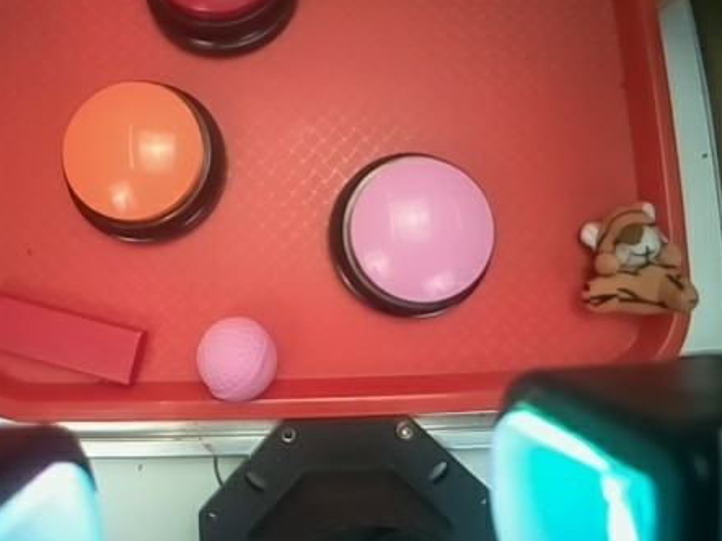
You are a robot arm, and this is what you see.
- Let me know whether the pink button exceeds 5 cm in width.
- Yes
- Please identify which of the pink button and the tray is nearest the camera.
- The pink button is the nearer one.
